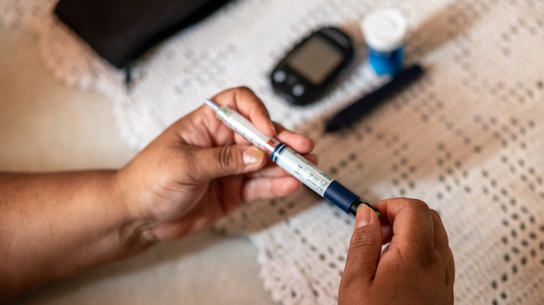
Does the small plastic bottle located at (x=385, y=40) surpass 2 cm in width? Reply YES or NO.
YES
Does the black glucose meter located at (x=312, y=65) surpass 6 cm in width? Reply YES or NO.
NO
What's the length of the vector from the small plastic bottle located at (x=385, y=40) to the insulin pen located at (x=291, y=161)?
I get 12.9 cm.
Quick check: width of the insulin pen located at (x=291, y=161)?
1.5 cm, roughly.
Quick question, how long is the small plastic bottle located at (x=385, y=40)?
close to 5.2 cm
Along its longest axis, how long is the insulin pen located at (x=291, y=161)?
My estimate is 14.5 cm.
